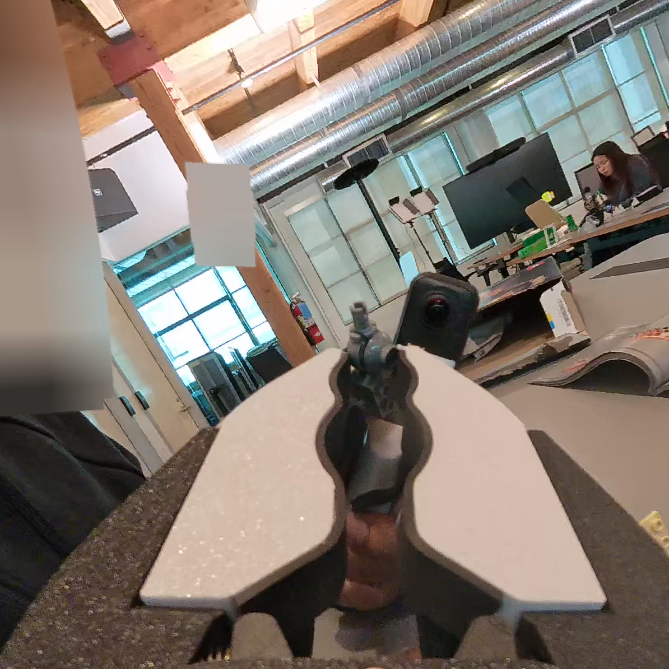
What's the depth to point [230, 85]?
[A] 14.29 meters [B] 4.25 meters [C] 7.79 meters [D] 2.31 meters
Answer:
[B] 4.25 meters
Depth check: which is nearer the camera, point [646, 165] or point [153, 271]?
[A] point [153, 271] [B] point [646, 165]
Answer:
[B] point [646, 165]
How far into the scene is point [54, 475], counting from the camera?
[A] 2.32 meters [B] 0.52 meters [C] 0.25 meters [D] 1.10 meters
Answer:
[C] 0.25 meters
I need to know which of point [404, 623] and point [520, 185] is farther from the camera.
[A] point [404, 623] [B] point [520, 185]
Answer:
[B] point [520, 185]
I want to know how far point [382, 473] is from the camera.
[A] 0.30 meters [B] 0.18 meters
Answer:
[B] 0.18 meters
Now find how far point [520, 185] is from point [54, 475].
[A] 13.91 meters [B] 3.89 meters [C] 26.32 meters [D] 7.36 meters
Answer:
[B] 3.89 meters
